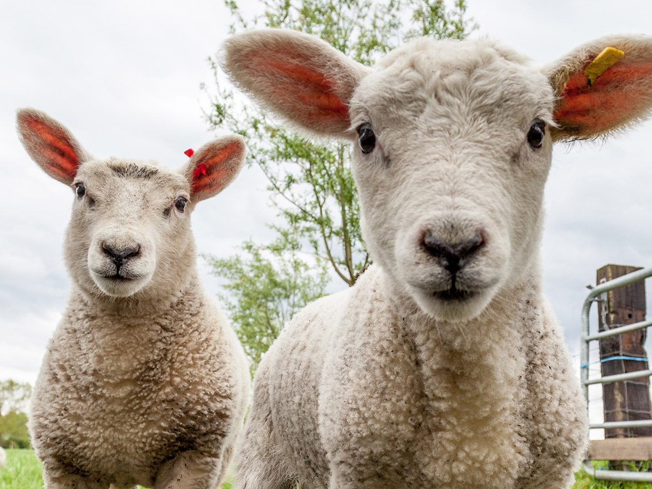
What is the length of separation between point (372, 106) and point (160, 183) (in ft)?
6.05

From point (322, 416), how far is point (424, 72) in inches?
45.9

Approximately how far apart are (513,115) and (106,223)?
2.09 m

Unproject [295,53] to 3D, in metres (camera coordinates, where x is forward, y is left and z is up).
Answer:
(2.58, 0.10, 0.64)

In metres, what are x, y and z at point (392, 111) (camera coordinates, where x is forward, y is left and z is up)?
(2.29, -0.20, 0.39)

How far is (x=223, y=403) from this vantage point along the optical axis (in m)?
3.57

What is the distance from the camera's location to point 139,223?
143 inches

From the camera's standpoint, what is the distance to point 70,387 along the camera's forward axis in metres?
3.57

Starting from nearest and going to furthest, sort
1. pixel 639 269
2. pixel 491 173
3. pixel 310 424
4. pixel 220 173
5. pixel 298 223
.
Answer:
pixel 491 173 < pixel 310 424 < pixel 220 173 < pixel 639 269 < pixel 298 223

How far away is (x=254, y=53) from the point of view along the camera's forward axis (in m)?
2.58

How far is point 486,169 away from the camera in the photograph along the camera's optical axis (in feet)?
6.95

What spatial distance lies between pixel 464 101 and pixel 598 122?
632mm

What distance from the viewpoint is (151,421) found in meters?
3.48

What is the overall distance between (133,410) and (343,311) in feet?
3.83

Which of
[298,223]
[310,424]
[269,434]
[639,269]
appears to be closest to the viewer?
[310,424]

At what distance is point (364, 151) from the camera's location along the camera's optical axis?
7.93ft

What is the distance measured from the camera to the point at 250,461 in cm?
357

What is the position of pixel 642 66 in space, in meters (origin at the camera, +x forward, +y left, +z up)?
(2.47, -1.02, 0.57)

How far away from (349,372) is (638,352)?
20.6 ft

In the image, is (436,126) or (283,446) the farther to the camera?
(283,446)

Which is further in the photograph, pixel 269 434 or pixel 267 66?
pixel 269 434

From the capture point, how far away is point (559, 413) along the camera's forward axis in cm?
241

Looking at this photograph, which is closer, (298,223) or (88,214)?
(88,214)
